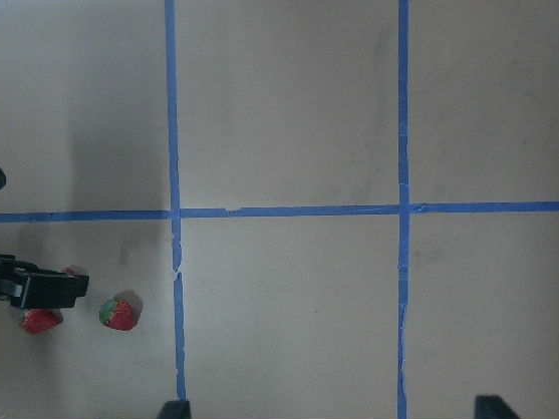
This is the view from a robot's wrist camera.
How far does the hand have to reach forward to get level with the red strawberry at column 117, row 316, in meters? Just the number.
0.315

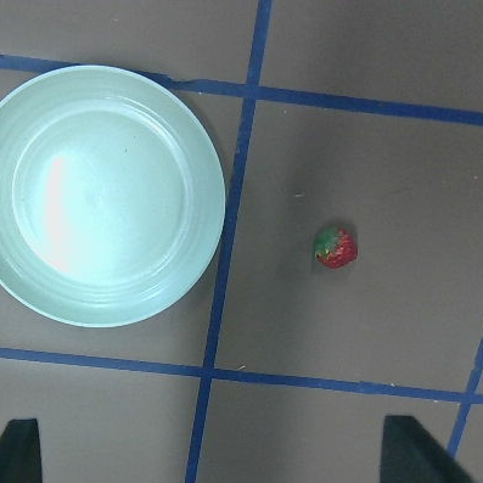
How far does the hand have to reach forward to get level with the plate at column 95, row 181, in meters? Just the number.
0.301

